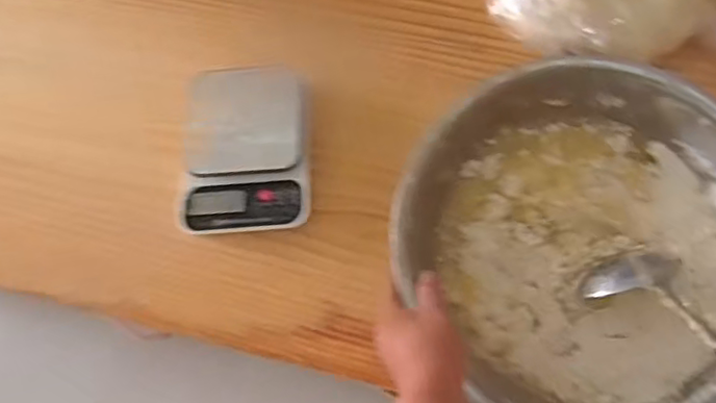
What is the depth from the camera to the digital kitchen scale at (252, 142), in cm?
66.7
